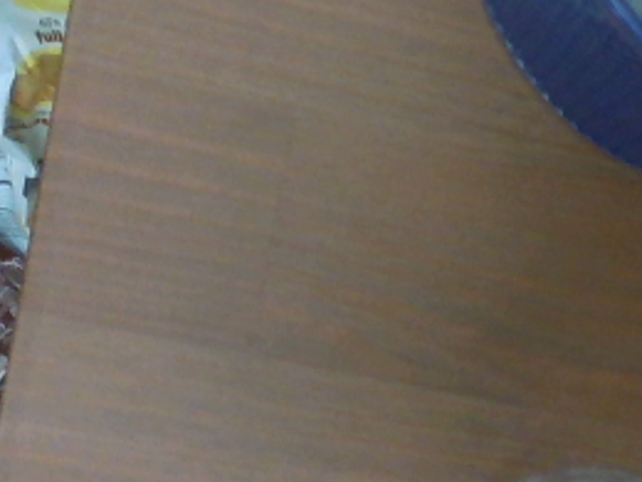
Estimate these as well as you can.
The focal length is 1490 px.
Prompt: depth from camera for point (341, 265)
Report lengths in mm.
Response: 274 millimeters

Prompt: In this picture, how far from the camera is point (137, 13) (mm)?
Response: 273 millimeters

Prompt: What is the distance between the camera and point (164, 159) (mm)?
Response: 273 millimeters

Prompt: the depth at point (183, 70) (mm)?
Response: 273 millimeters

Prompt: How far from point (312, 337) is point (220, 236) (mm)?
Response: 25 millimeters

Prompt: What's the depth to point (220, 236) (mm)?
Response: 274 millimeters

